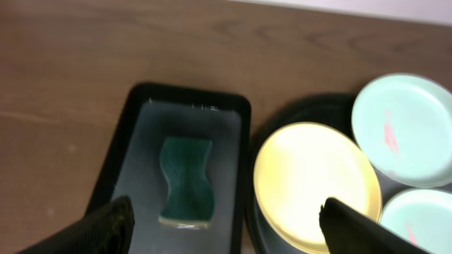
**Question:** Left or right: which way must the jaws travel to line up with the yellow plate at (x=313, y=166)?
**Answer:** right

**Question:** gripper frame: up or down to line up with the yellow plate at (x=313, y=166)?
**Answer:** down

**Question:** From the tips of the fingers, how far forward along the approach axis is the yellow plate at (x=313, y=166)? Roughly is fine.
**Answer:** about 9in

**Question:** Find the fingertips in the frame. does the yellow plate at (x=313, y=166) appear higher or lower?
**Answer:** higher

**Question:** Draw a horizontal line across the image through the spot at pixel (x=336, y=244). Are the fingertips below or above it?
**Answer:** above

